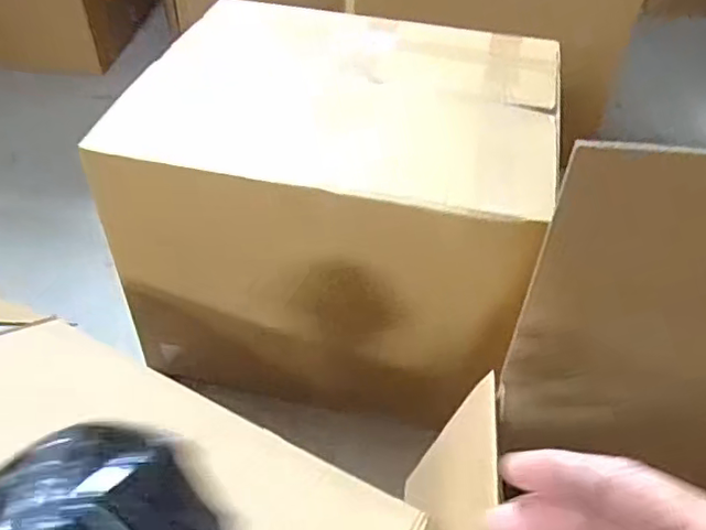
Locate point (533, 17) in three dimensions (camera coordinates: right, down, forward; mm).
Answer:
(325, -445, 1142)

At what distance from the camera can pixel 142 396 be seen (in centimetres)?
58.3

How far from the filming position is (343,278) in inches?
30.88

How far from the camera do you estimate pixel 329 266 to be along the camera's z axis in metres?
0.78

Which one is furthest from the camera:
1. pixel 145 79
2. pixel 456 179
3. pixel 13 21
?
pixel 13 21

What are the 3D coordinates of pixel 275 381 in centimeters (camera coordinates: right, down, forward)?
(-11.7, 17.8, 97.4)

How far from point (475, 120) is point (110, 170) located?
0.41 m

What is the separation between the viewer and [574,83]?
1.18 m

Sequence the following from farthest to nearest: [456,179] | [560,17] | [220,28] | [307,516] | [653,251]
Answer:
[560,17] > [220,28] > [456,179] > [307,516] > [653,251]

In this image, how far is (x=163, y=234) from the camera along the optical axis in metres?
0.75

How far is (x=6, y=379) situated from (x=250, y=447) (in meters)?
0.20

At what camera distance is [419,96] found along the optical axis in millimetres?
797

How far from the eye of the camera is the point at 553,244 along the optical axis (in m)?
0.40

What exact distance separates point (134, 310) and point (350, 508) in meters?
0.48

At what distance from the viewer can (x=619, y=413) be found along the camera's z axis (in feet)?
1.79

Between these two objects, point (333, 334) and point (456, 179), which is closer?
point (456, 179)

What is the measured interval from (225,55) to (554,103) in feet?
1.40

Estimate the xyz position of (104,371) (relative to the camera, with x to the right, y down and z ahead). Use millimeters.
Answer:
(-227, 97, 585)

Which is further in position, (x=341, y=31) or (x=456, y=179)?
(x=341, y=31)

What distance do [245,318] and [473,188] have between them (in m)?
0.34

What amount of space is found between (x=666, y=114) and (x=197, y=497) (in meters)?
2.06

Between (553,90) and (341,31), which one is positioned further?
(341,31)

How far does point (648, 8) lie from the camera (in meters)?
1.95
